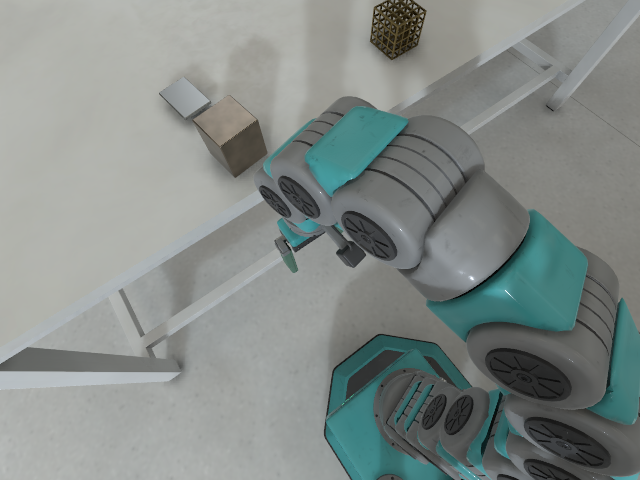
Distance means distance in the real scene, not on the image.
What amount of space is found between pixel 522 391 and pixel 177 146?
0.613 meters

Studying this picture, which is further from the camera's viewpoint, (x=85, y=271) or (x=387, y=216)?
(x=85, y=271)

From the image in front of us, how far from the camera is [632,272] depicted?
1.274 meters

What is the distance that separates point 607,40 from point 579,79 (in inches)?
6.72

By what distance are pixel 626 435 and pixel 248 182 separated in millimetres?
526

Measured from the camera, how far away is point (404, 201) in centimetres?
19.4

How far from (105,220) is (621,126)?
6.862 feet

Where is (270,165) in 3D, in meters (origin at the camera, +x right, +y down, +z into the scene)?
(-0.040, -0.060, 0.263)

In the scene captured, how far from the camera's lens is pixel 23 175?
58.6 centimetres

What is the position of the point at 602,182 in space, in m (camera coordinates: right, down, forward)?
(1.233, -0.251, 1.427)

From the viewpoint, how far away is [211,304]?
1122 mm

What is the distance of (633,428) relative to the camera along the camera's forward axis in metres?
0.207

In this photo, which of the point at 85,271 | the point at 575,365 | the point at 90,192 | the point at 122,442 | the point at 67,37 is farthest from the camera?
the point at 122,442

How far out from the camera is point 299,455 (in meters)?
1.084

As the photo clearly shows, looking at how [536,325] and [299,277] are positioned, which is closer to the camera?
[536,325]

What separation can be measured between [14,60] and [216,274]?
33.59 inches

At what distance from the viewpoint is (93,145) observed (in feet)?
1.989

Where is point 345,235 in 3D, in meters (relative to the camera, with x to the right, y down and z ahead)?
(0.107, -0.019, 1.376)

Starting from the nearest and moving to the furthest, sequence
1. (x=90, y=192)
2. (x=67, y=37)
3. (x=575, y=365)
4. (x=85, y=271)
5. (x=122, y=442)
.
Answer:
(x=575, y=365), (x=85, y=271), (x=90, y=192), (x=67, y=37), (x=122, y=442)

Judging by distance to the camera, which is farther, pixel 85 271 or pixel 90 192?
pixel 90 192

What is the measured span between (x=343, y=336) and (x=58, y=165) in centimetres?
97.9

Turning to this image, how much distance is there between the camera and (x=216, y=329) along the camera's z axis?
1.248 meters

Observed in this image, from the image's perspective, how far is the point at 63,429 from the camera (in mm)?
1138
